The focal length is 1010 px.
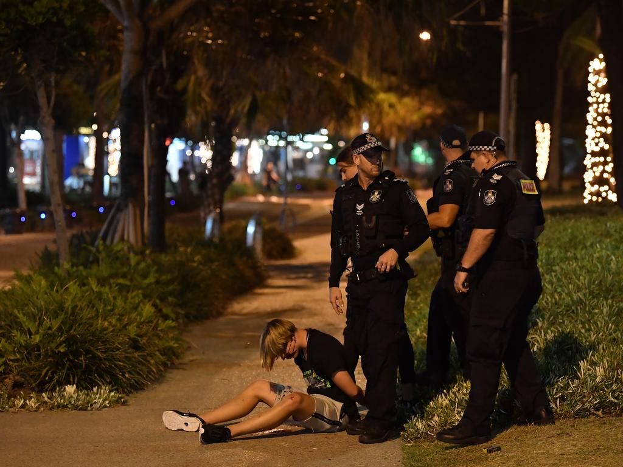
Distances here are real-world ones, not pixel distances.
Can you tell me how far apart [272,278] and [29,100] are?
48.2ft

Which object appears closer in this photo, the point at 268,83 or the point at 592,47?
the point at 268,83

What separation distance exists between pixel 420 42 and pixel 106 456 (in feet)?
33.5

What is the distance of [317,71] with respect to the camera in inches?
703

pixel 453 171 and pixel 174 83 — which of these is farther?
pixel 174 83

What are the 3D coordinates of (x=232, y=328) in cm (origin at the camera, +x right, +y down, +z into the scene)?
(-85, 102, 1091)

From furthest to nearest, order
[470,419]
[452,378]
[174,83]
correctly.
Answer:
[174,83] → [452,378] → [470,419]

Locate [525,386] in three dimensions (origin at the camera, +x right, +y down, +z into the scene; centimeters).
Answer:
(128, 92, 608)

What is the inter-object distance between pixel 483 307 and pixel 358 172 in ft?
3.84

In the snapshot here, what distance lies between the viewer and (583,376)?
627 cm

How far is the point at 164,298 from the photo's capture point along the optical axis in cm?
1049

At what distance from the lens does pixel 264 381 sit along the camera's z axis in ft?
21.2

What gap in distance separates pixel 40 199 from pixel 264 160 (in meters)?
37.5

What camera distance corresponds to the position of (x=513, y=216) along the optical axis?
231 inches

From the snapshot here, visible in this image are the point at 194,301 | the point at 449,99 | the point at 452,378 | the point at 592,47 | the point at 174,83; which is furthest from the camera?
the point at 449,99

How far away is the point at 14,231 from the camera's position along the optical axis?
23.2m

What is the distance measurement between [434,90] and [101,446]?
3372 cm

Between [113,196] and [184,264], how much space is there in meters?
26.1

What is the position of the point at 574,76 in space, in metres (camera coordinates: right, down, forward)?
(11.37, -6.79, 43.97)

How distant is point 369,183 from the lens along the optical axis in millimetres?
6215

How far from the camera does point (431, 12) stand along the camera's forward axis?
13.6m

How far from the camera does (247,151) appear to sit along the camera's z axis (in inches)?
2007

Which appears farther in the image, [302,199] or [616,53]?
[302,199]
